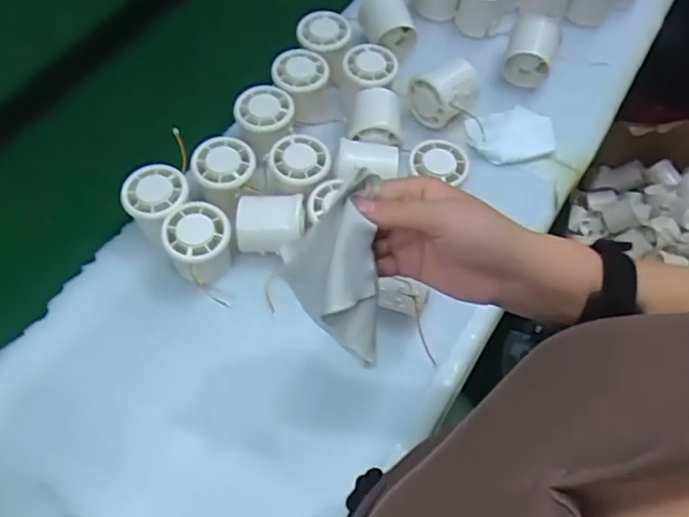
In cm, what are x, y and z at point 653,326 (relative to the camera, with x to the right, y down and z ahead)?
(12.6, 2.8, 24.1)

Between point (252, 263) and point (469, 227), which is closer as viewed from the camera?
point (469, 227)

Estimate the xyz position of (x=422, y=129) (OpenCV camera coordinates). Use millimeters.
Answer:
(83, -137, 632)

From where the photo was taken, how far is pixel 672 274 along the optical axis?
348 mm

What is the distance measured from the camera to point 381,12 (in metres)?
0.70

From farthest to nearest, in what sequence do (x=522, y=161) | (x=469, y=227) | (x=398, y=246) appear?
(x=522, y=161) > (x=398, y=246) > (x=469, y=227)

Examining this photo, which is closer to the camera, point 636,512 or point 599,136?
point 636,512

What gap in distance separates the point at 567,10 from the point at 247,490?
0.64 m

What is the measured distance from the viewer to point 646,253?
1.05 meters

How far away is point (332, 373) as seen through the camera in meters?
0.50

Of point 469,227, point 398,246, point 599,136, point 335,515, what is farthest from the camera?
point 599,136

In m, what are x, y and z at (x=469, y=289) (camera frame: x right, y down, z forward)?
(0.074, 0.018, 0.349)

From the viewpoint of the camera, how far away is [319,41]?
2.000 feet

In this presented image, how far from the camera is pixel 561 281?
33.6 cm

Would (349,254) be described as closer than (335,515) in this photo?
Yes

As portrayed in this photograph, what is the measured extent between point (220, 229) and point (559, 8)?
0.50 meters

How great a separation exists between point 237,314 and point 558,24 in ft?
1.69

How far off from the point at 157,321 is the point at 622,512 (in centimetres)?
41.6

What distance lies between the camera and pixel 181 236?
19.36 inches

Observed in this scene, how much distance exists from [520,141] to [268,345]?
33.8 centimetres

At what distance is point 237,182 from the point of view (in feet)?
1.73

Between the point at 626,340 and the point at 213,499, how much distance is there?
335mm

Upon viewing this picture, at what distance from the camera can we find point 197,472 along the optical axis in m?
0.46
